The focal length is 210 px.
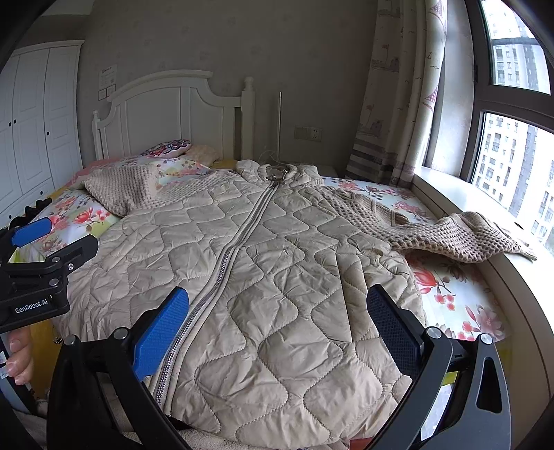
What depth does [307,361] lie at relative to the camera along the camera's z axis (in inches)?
6.75

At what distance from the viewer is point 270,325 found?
0.21 meters

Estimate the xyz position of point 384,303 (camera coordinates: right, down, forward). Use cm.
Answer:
(4.9, 3.5, 8.7)

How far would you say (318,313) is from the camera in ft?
0.72

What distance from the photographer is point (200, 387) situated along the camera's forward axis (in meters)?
0.14

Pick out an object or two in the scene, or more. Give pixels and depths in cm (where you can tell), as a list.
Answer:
- window ledge (485, 207)
- zip (239, 242): 33.5 cm

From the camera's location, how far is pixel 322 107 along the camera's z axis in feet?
3.74

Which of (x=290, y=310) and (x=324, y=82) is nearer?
(x=290, y=310)

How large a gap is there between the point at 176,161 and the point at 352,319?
2.340ft

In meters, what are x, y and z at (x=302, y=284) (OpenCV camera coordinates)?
(0.029, 0.068, 0.256)

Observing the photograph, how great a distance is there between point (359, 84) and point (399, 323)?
140.2cm

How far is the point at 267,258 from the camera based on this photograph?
0.29 metres

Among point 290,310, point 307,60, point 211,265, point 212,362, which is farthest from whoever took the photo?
point 307,60

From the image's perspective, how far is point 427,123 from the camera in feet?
1.69

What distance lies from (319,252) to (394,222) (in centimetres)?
23.5

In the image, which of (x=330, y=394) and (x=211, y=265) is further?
(x=211, y=265)

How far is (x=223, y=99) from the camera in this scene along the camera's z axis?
1132 mm

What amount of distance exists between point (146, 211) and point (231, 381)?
14.41 inches
